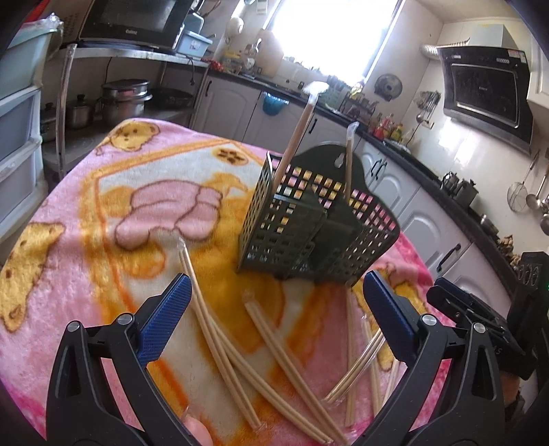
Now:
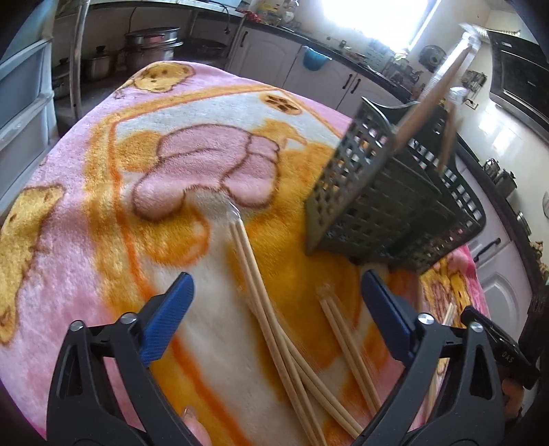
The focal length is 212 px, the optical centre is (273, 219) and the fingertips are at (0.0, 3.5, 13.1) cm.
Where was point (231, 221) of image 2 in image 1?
[180, 251]
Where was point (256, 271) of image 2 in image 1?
[195, 284]
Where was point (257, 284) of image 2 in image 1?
[197, 292]
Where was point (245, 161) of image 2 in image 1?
[194, 208]
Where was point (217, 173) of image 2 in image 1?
[173, 218]
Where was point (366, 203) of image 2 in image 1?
[268, 230]
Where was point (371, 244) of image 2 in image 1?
[286, 261]
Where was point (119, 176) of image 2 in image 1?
[104, 220]
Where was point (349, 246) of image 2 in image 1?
[268, 265]
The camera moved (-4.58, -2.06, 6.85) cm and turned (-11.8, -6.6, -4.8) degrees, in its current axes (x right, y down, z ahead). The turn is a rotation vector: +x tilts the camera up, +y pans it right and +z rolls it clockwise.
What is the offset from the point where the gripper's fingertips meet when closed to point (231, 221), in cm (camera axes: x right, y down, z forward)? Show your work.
In image 1: (180, 251)
Lens distortion: too large to triangulate
Estimated depth ~ 16.5 cm
Right of the camera = (x - centre x) * depth / focal length = (231 - 273) * 16.5 / 212 = -3.3 cm
Down from the camera = (y - centre y) * depth / focal length = (221 - 219) * 16.5 / 212 = 0.2 cm
Offset = (right, down, depth) - fingertips = (-3.3, 0.2, 16.5) - (0.0, 3.5, 13.1) = (-3.3, -3.3, 3.4) cm
Between the fingers? no
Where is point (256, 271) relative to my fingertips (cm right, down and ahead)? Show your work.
In image 1: (195, 284)
Lens distortion: too large to triangulate
Estimated depth ~ 14.1 cm
Right of the camera ~ -1.2 cm
Down from the camera ~ 3.6 cm
Offset = (right, down, depth) - fingertips = (-1.2, 3.6, 14.1) - (0.0, 3.5, 13.1) = (-1.2, 0.1, 1.0) cm
Between the fingers? maybe
